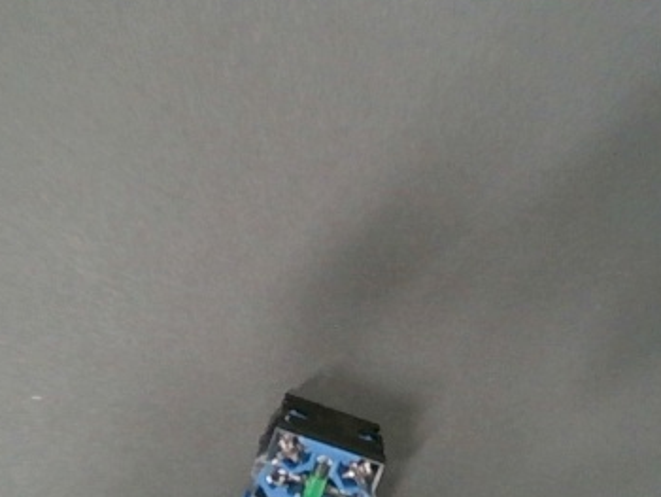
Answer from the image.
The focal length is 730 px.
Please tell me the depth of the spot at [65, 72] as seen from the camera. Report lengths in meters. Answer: 0.213
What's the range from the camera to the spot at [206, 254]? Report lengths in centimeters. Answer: 22.0
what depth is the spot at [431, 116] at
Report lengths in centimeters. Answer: 21.3
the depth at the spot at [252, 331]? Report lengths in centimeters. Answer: 22.4
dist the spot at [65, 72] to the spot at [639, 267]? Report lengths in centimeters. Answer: 17.7
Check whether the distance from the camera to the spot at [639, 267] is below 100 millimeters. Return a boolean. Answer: False
